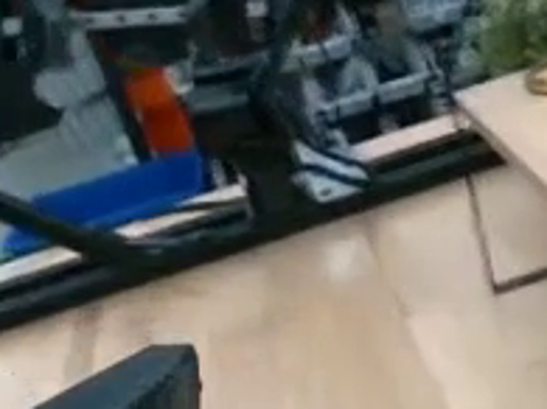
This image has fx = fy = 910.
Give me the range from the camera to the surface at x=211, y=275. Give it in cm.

It's about 80.7 centimeters away.

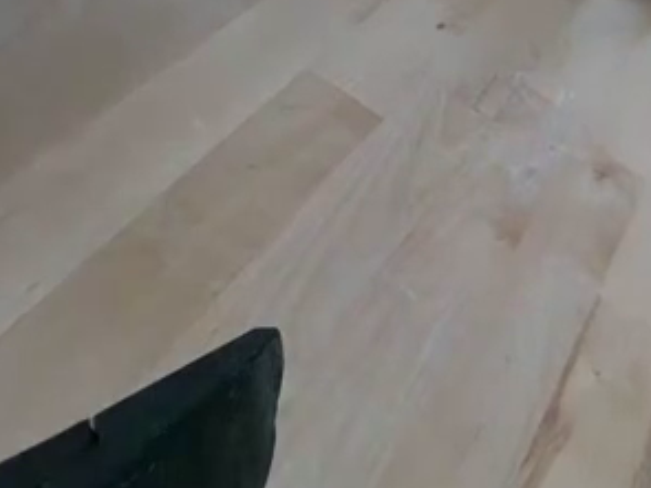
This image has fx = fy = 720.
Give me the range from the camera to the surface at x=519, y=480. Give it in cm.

It's about 28.1 centimeters away.

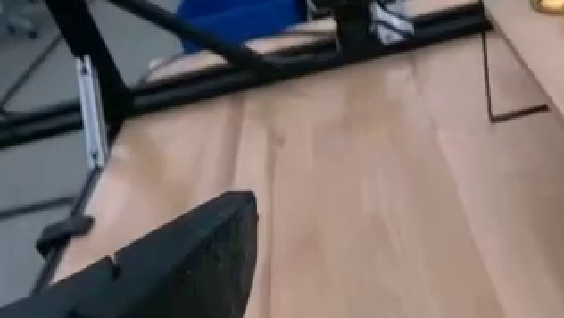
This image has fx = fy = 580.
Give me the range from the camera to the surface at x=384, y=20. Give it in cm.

It's about 81.4 centimeters away.

